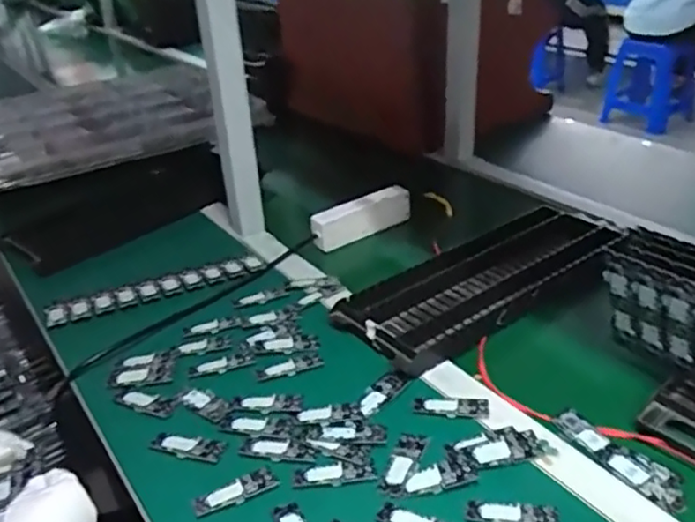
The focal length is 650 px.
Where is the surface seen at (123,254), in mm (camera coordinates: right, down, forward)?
(-327, -10, 950)

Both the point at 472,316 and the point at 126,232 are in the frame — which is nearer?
the point at 472,316

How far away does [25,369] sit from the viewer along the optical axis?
1.075 metres

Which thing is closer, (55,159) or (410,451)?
(410,451)

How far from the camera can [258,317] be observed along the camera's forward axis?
81.7 cm

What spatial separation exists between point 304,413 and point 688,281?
1.239ft

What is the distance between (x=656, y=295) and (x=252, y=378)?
16.45 inches

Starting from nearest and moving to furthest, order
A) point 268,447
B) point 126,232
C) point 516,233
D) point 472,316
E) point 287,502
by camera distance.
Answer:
point 287,502
point 268,447
point 472,316
point 516,233
point 126,232

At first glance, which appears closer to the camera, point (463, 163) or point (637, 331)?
point (637, 331)

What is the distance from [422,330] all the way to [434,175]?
27.14 inches

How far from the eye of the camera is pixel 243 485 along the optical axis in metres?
0.580

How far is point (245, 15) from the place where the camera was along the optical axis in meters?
1.868

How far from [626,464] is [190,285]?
58.3 cm

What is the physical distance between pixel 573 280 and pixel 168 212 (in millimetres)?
773

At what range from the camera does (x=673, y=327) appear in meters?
0.618

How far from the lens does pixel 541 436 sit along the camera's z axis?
61.0 centimetres

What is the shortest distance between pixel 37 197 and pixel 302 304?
0.554m

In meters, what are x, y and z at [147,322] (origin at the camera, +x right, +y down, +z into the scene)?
(-0.261, 0.080, 0.848)

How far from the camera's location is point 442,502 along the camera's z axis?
0.552m

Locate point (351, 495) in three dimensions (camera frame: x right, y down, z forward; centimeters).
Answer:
(0.3, 20.3, 56.4)

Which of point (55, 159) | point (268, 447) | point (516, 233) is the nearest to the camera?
point (268, 447)

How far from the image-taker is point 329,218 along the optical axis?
0.969m

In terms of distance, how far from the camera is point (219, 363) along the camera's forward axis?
2.434ft
